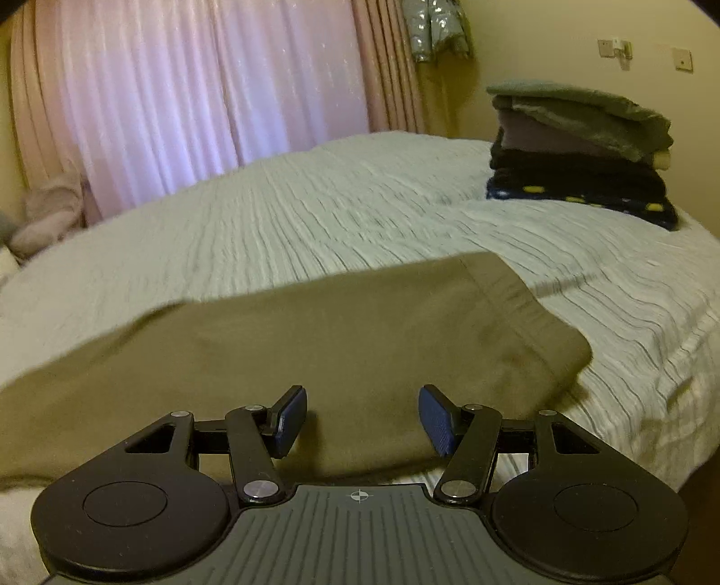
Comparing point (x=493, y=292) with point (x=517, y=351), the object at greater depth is point (x=493, y=292).
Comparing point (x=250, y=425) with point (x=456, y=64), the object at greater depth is point (x=456, y=64).
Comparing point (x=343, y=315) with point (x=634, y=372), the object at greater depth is point (x=343, y=315).
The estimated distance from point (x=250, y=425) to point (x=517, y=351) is 0.139 m.
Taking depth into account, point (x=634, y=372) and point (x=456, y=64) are 2.240 m apart.
